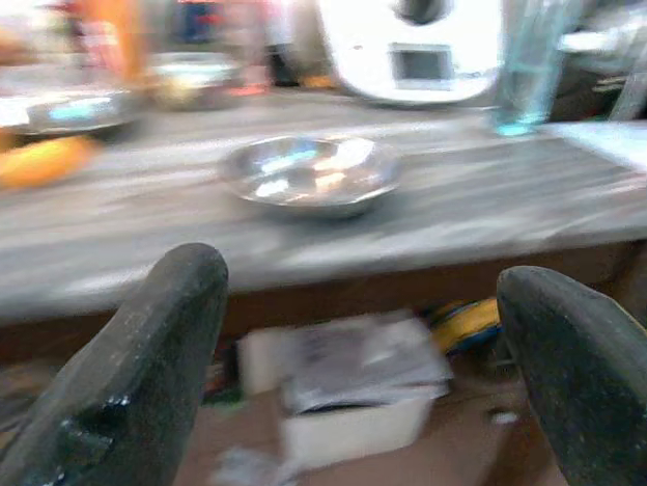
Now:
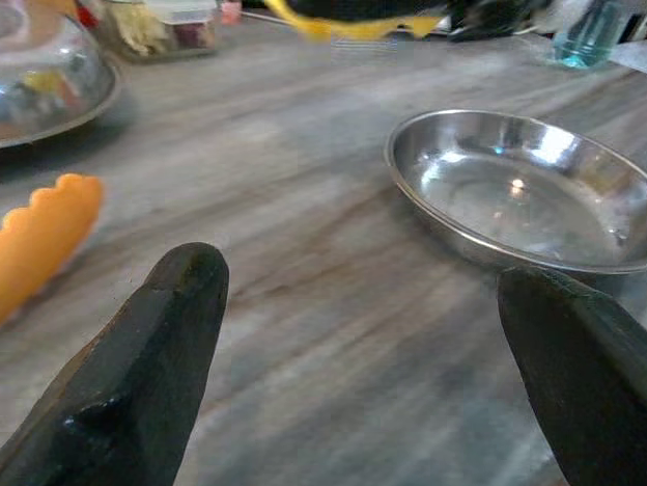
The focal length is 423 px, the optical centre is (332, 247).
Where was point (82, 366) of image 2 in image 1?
on the gripper
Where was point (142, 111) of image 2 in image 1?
[146, 132]
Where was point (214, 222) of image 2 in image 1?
[130, 176]
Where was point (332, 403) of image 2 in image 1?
[108, 235]
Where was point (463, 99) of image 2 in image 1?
hidden
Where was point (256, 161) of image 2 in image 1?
[181, 157]
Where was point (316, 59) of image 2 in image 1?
[284, 116]
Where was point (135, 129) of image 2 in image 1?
[134, 139]
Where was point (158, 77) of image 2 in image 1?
[172, 118]
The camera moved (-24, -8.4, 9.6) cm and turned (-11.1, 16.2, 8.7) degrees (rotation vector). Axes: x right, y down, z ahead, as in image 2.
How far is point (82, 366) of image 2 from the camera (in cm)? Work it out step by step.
In image 1: it moves with the camera, so can't triangulate
Estimated depth ≈ 5.8 cm
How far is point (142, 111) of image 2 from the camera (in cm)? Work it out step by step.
In image 1: (146, 132)
Lens distortion: small
Without the rotation = (146, 132) rotated by (11.1, -16.2, -8.7) degrees = (-75, 52)
Shift in x = -75 - 142 = -217 px
Pixels from centre = -75 - 332 = -407 px
Depth = (focal length × move right - pixels from centre × move ahead) / shift = (423 × (-24) - (-407) × 9.6) / (-217) = (-10152 - (-3907.2)) / (-217) = -6244.8 / (-217) = 28.8 cm
